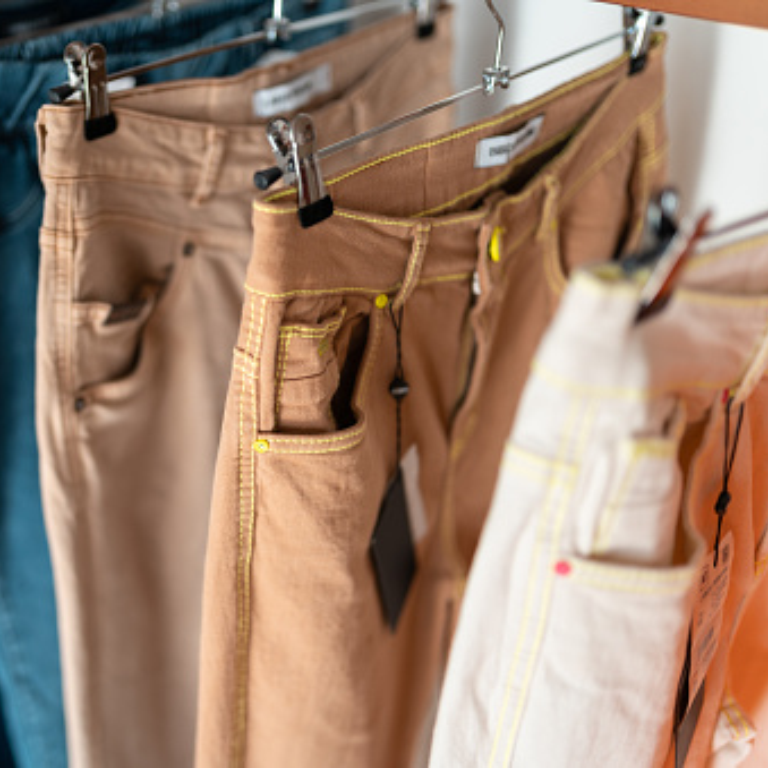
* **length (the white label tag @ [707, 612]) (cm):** 7
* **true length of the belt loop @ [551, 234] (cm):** 6
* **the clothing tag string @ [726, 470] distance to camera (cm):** 60
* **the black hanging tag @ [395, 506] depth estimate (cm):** 71
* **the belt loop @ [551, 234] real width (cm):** 1
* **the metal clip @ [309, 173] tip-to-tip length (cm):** 4
